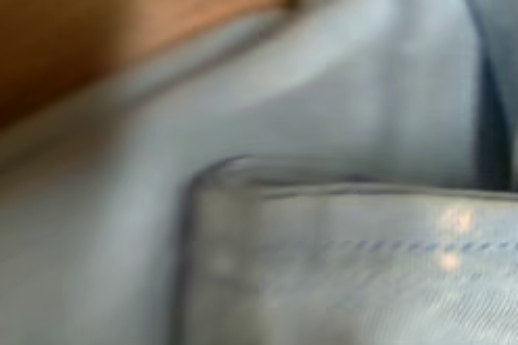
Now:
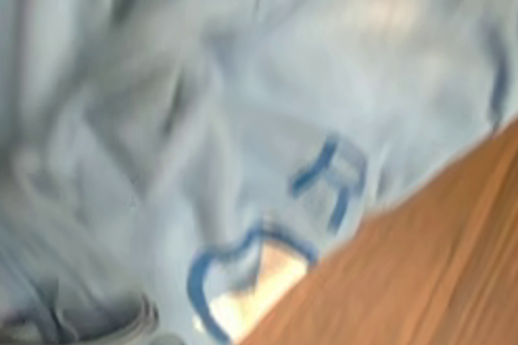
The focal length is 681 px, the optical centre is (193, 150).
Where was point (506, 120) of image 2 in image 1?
out of view
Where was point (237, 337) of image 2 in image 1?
out of view
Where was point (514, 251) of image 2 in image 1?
out of view
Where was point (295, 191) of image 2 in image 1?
out of view
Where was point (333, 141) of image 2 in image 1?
out of view
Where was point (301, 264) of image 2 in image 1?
out of view
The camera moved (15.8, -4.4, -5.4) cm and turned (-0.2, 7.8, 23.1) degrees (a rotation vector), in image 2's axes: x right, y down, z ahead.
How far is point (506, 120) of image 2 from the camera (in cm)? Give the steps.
In image 1: out of view, so can't triangulate
Estimated depth ≈ 31.3 cm
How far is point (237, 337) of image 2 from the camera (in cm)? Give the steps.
In image 1: out of view, so can't triangulate
Estimated depth ≈ 28.4 cm
